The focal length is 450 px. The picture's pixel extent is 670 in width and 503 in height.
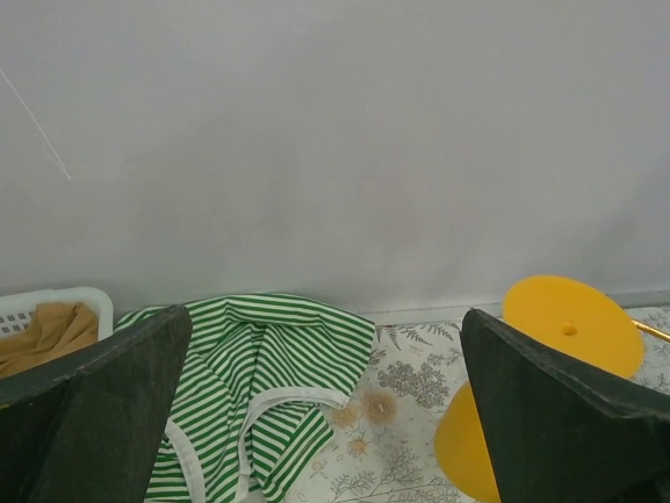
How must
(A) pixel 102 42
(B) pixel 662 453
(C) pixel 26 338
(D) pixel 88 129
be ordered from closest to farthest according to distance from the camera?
(B) pixel 662 453 → (A) pixel 102 42 → (D) pixel 88 129 → (C) pixel 26 338

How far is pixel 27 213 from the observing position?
42.8cm

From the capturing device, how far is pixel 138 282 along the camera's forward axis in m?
0.518

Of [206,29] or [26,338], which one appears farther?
[26,338]

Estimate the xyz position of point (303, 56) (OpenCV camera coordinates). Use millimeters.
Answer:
(-25, -154, 360)

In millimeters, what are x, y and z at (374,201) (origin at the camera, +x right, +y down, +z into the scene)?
(41, -52, 478)

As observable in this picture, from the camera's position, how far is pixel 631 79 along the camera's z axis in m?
0.416

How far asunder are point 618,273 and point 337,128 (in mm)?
484

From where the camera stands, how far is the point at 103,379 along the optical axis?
0.309 feet

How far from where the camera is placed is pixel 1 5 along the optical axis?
306mm

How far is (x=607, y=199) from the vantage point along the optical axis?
525 millimetres

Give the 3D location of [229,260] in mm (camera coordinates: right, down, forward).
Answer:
(-120, 11, 513)

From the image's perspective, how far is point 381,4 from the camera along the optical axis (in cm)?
33.9

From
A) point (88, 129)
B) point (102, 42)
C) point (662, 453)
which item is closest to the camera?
point (662, 453)

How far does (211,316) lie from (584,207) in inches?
18.21

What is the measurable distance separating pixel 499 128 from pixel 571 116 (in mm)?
71

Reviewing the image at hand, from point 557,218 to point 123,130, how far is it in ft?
1.564

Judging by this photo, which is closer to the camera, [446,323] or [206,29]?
[206,29]

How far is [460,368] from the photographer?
55.6 cm

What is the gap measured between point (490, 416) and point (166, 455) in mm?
424

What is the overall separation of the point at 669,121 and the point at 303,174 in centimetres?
37.3

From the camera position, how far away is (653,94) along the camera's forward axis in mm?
430

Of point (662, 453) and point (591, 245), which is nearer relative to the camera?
point (662, 453)
